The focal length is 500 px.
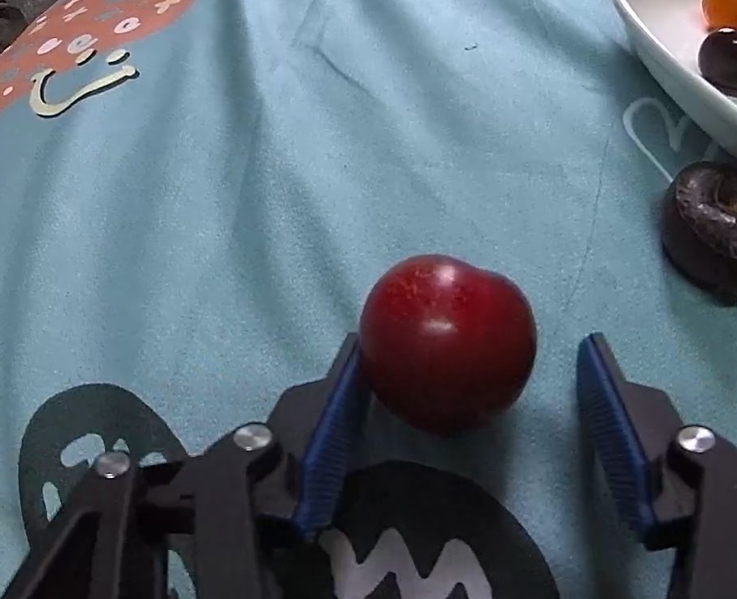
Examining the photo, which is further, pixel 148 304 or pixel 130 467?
pixel 148 304

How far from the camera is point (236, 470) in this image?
0.258ft

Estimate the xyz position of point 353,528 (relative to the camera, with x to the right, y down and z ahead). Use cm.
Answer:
(-0.6, 5.4, 10.8)

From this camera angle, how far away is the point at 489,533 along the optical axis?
105 mm

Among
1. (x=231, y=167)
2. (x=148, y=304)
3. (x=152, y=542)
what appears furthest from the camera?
(x=231, y=167)

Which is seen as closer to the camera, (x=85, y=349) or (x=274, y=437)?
(x=274, y=437)

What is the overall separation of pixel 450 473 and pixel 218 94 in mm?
169

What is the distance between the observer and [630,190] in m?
0.15

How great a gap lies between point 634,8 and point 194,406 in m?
0.24

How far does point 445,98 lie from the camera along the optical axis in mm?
177

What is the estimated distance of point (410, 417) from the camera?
0.343 ft

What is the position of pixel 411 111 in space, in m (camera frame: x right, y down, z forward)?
(0.015, -0.070, 0.176)

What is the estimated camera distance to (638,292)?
0.426 feet

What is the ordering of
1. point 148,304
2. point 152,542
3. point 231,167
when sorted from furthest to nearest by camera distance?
1. point 231,167
2. point 148,304
3. point 152,542

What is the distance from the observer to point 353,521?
10.9cm

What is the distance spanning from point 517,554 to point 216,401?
0.08m

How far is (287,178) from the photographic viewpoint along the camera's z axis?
162mm

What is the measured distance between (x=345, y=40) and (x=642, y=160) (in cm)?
13.9

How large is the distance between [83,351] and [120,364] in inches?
0.61

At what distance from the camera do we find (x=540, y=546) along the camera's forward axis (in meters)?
0.10

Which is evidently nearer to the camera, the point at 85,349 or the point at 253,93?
the point at 85,349

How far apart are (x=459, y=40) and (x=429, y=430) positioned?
172 millimetres

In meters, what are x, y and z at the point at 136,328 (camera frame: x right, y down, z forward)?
(-0.070, 0.011, 0.138)
